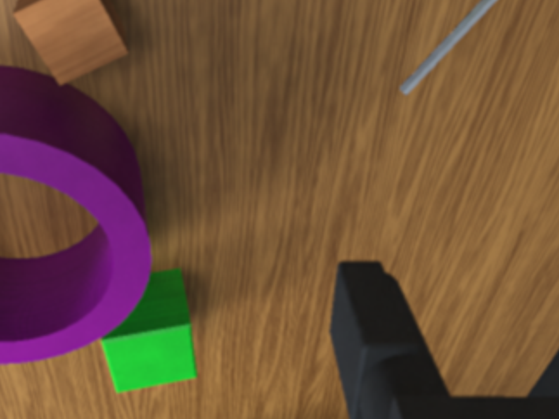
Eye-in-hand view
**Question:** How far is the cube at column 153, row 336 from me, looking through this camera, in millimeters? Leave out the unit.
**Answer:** 225

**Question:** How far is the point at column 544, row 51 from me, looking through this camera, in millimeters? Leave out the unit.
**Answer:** 240

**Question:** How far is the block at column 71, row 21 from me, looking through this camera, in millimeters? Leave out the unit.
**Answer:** 156

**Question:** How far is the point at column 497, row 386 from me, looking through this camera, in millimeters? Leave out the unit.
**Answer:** 418

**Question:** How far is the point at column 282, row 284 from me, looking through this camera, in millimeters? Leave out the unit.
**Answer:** 285

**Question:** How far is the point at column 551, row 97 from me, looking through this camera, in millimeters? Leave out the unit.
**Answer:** 257

